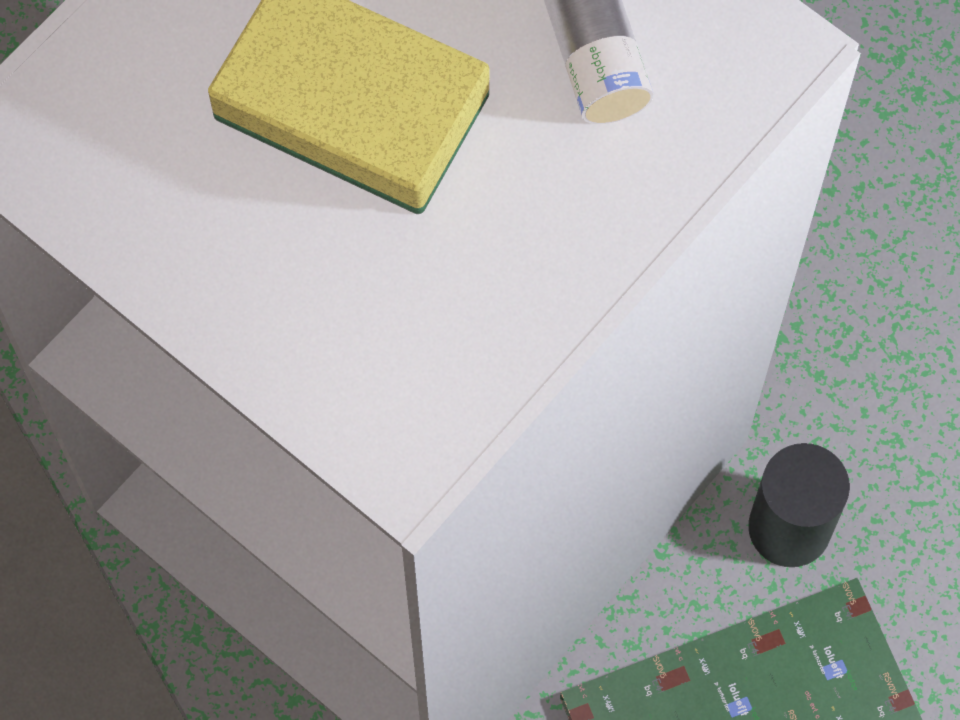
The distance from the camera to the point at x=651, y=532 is 1.62m.
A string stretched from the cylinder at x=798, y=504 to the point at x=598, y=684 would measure 0.17m.
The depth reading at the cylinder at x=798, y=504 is 1.59m.
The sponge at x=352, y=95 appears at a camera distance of 1.15m.
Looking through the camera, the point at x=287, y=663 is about 1.64m away.
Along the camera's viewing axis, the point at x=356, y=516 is 1.39m out.
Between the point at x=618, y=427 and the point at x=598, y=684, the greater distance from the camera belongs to the point at x=598, y=684.
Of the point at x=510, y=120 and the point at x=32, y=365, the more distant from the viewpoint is the point at x=32, y=365.
